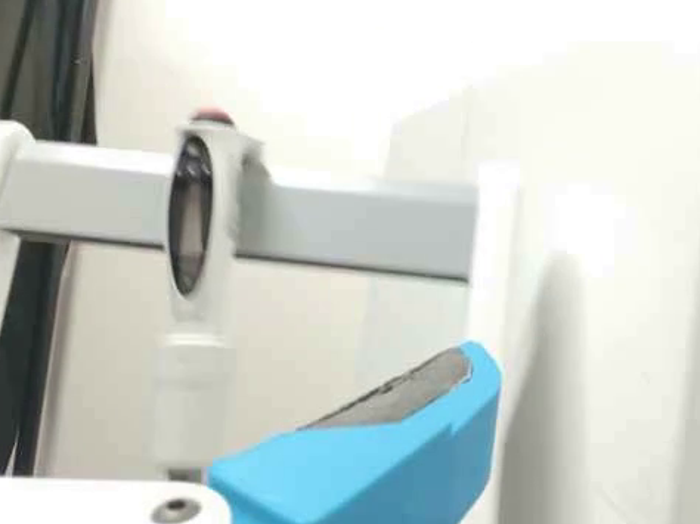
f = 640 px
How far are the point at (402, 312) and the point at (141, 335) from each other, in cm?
Approximately 78.5 cm.
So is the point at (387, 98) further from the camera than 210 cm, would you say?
No.
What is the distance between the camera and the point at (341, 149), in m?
Approximately 1.155 m.
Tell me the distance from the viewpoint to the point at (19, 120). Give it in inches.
Approximately 43.8 in.
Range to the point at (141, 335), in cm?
Approximately 117.0 cm.
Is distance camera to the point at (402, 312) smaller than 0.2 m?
No.
